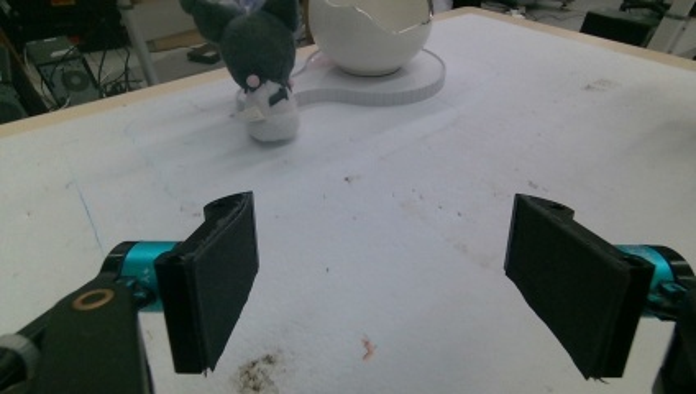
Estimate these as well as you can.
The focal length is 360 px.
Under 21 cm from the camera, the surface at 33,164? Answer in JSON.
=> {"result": false}
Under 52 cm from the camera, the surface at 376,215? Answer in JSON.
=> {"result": true}
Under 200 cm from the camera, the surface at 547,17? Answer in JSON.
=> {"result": false}
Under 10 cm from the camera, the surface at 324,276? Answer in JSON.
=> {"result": false}
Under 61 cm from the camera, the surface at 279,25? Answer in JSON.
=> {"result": true}
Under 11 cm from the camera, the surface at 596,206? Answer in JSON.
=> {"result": false}
